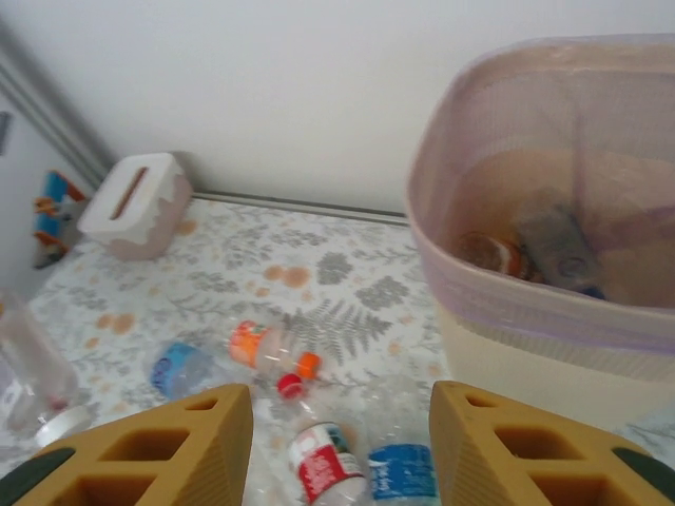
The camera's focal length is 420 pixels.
**Question:** At what distance from the camera does point (x=399, y=436) appear? A rough figure will do. Answer in a sentence.
**Answer:** Point (x=399, y=436) sits about 47 cm away.

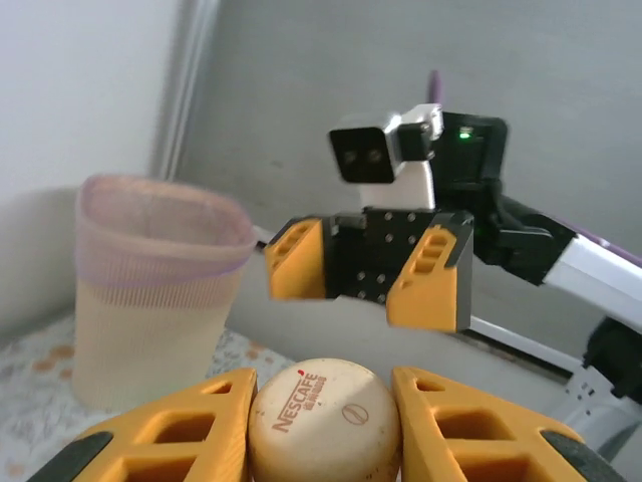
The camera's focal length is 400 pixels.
**Question:** At what distance from the camera does point (x=590, y=170) appear? A rough figure will do. Answer in a sentence.
**Answer:** Point (x=590, y=170) sits about 70 cm away.

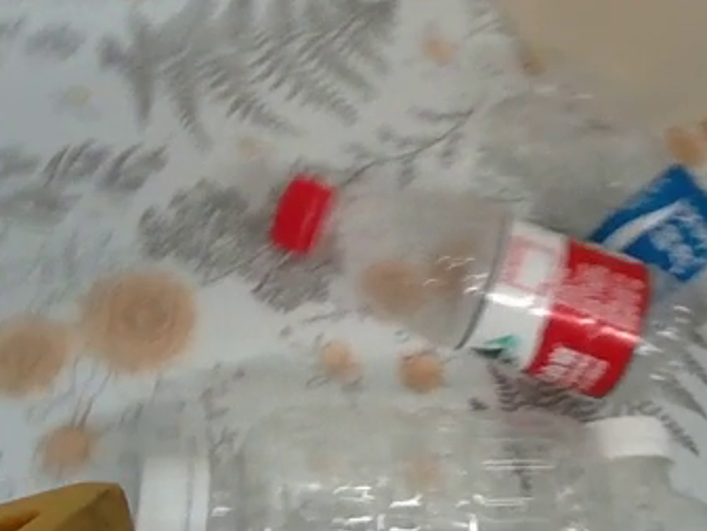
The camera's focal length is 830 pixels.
**Question:** At what distance from the camera does point (x=397, y=513) appear? A rough figure will do. Answer in a sentence.
**Answer:** Point (x=397, y=513) sits about 29 cm away.

